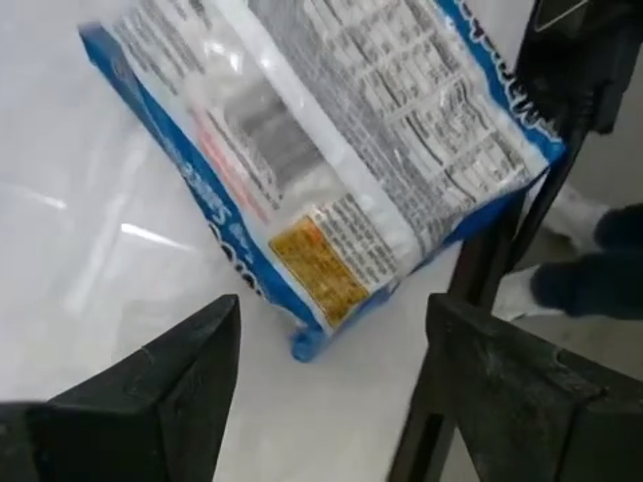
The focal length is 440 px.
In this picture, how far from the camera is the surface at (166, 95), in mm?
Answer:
130
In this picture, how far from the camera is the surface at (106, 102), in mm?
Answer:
156
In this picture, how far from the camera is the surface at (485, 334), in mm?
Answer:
83
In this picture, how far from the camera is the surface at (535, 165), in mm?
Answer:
145
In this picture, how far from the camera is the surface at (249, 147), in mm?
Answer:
130
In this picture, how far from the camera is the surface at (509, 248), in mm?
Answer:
181
